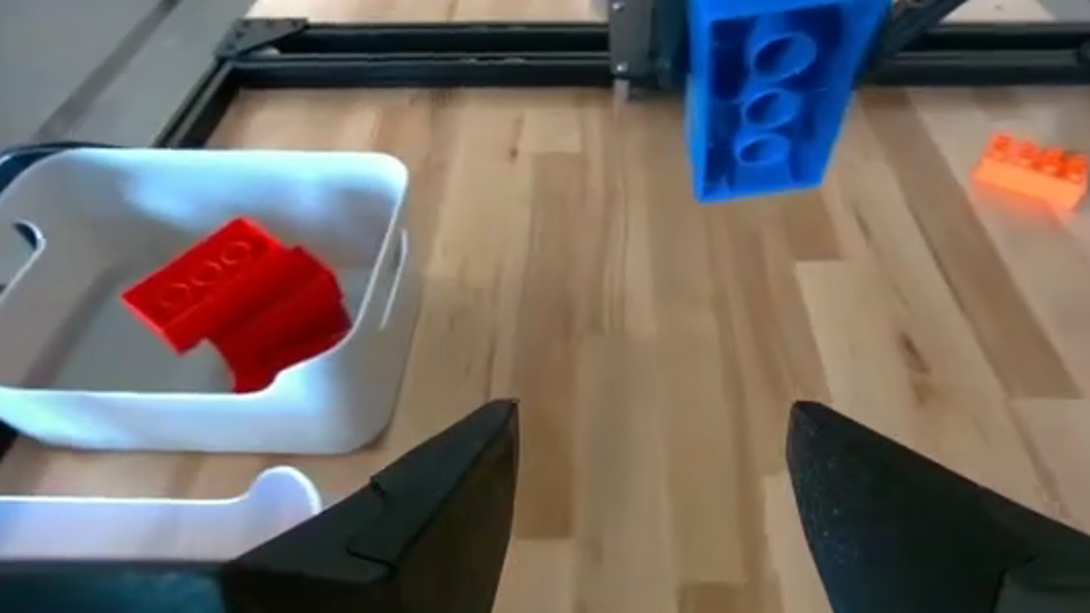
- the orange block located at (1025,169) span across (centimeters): 3
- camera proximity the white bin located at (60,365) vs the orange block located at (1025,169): white bin
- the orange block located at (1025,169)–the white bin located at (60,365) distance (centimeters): 58
